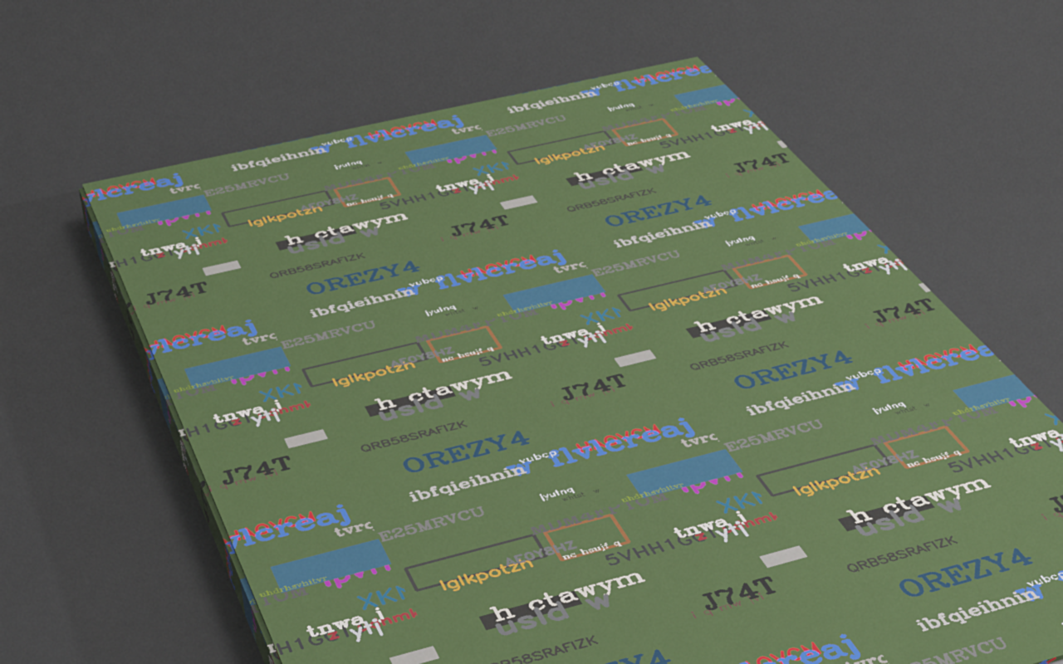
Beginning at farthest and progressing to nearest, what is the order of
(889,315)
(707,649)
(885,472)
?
(889,315) → (885,472) → (707,649)

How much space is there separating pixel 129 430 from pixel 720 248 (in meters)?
0.132

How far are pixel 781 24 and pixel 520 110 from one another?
9.3cm

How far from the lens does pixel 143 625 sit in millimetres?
406

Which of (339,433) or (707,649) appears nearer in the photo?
(707,649)

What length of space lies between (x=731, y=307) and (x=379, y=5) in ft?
0.638

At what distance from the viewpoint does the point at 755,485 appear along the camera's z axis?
1.367ft

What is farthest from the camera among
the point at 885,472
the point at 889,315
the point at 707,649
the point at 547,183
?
the point at 547,183

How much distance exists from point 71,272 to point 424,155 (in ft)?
0.282

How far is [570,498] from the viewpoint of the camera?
0.416 metres

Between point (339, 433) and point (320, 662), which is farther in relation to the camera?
point (339, 433)

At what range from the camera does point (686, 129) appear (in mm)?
533

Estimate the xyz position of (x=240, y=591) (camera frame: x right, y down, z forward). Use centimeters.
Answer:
(-5.2, 4.7, 40.5)

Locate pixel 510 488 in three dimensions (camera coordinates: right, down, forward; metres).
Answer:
(-0.004, 0.029, 0.419)

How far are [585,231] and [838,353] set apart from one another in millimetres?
72

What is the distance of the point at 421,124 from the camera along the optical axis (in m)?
0.542

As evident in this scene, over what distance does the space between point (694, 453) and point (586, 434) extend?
22 mm

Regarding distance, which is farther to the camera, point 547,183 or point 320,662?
point 547,183

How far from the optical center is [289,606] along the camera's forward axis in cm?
39.4

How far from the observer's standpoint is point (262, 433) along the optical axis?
437mm

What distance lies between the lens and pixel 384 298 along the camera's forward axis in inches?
18.76

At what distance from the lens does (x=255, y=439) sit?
1.430 ft

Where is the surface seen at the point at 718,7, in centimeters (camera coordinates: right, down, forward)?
(5.1, -8.8, 61.1)
